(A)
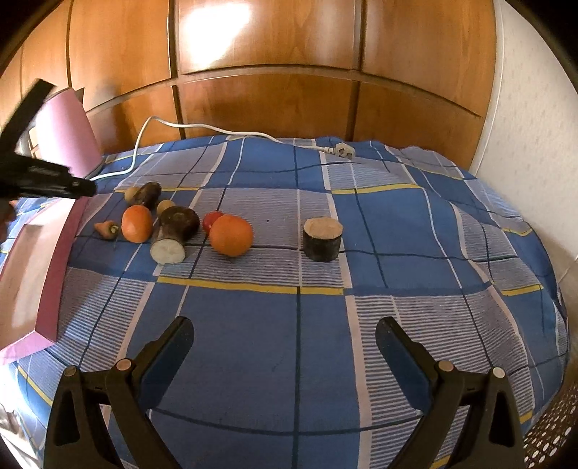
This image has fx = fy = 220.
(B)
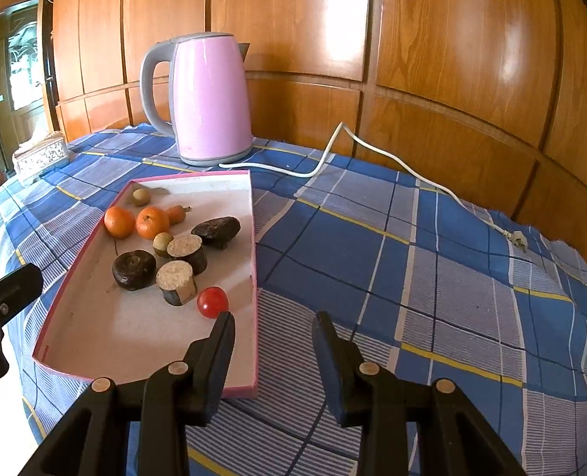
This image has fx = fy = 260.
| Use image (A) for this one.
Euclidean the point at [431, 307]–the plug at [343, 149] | 281 millimeters |
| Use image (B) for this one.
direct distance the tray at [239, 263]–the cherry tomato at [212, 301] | 67 millimeters |
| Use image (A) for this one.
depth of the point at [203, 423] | 96 millimeters |
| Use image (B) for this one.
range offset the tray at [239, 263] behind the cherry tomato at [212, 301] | 62 millimeters |
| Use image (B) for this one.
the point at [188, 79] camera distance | 345 millimeters |
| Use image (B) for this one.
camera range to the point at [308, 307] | 227 millimeters |
